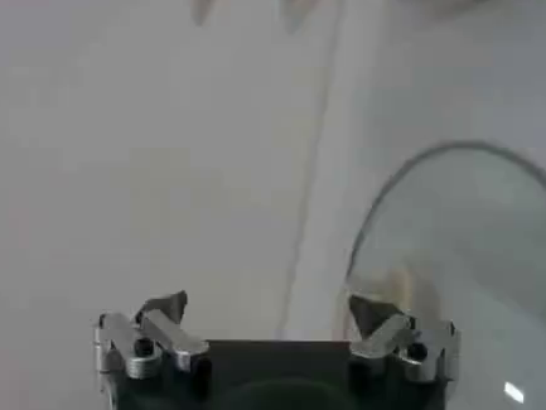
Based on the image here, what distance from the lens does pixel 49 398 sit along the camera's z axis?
633 millimetres

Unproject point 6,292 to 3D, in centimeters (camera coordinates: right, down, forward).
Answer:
(-39.1, 12.8, 58.7)

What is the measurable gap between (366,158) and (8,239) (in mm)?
504

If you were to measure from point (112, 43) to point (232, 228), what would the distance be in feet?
1.018

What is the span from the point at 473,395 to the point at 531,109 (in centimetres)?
17.3

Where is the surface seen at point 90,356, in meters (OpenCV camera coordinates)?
(-0.284, 0.235, 0.630)

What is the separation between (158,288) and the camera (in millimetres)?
629

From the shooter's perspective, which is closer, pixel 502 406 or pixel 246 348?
pixel 246 348

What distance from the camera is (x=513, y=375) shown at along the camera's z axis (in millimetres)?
235

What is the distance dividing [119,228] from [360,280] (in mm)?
361

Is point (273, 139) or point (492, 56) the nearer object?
point (492, 56)

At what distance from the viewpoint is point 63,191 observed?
0.573 m

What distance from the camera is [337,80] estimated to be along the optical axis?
1.745 ft

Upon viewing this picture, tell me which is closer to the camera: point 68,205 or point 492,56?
point 492,56

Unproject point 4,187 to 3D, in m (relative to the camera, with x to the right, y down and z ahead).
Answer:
(-0.375, -0.025, 0.556)

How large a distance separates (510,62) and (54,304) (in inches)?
24.82

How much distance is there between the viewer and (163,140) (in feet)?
1.922

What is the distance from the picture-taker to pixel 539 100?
230 mm

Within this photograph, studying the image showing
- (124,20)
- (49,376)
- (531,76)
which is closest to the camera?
(531,76)

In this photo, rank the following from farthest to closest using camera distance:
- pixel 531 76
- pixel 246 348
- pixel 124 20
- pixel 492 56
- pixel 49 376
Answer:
1. pixel 49 376
2. pixel 124 20
3. pixel 492 56
4. pixel 531 76
5. pixel 246 348

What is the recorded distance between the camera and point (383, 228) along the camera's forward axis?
38.6cm

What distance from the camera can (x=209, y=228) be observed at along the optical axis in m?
0.625

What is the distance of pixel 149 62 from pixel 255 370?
0.527 meters
